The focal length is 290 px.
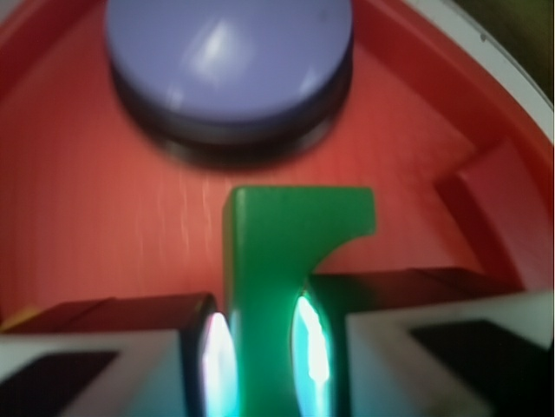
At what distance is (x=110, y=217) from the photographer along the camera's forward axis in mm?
103

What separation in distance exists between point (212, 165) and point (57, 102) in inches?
2.64

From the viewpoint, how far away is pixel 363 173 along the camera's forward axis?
4.35 inches

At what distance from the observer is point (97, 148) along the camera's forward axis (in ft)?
0.345

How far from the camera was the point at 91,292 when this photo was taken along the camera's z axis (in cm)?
10.0

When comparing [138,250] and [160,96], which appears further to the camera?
[138,250]

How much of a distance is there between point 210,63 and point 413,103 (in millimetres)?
87

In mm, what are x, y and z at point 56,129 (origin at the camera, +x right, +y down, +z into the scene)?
(-80, -32, 105)

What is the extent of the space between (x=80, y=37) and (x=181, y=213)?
0.086 m

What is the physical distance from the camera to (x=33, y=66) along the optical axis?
0.350ft

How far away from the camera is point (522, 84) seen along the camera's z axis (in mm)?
127

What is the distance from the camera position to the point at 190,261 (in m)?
0.103

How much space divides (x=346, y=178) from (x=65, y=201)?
106 mm

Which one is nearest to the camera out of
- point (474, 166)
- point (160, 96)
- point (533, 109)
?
point (160, 96)

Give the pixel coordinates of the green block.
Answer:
(273, 261)

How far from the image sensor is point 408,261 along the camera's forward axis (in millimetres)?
109

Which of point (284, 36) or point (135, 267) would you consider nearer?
point (284, 36)

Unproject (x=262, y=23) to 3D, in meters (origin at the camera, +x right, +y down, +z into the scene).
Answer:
(0.000, -0.050, 0.074)
